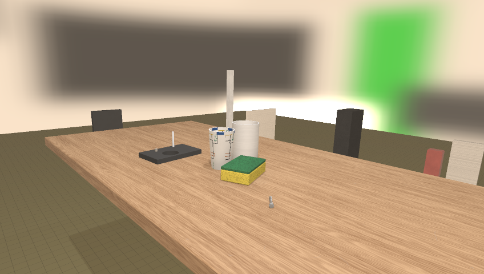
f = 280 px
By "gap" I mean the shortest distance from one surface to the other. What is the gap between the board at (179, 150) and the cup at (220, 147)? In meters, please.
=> 0.097 meters
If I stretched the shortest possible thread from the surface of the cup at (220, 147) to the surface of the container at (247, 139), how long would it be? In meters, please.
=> 0.030 meters
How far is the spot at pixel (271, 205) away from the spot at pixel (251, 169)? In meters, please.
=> 0.115 meters
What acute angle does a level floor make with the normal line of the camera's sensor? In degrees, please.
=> 12°
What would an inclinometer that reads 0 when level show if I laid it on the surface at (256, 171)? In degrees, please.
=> 89°
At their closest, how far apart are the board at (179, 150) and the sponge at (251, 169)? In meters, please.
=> 0.155 meters
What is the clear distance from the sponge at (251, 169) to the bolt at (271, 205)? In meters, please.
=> 0.070 meters
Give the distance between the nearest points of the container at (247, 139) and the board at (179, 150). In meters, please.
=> 0.092 meters
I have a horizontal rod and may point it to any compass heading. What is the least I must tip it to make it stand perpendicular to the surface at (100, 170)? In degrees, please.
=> 90°
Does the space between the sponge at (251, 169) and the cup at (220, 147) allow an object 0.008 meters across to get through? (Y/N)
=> Y
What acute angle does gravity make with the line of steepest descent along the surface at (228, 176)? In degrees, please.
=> 0°
